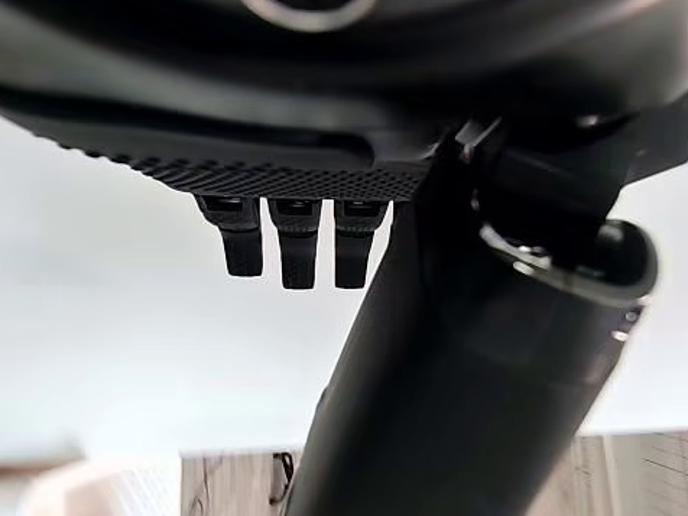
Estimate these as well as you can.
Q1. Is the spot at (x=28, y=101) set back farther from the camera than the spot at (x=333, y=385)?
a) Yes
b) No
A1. b

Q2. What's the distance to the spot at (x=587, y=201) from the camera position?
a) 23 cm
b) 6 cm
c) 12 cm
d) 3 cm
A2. b

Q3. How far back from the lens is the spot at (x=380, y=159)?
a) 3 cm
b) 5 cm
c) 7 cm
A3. c

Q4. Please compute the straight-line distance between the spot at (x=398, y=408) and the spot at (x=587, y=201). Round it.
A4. 5 cm

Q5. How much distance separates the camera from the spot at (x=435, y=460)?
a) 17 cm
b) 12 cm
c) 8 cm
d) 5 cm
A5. c

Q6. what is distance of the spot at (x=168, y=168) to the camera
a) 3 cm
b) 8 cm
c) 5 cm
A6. b

